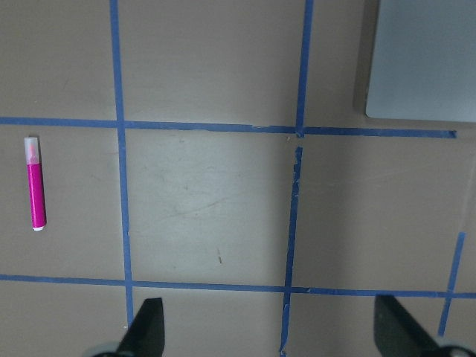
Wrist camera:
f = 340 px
I want to add a text label beside the silver-grey notebook on its side facing the gripper. Should it go to the right or left of the silver-grey notebook?
Answer:
left
For the silver-grey notebook to stay on its side of the gripper but get farther away, must it move right or left in the camera's view?
Answer:
right
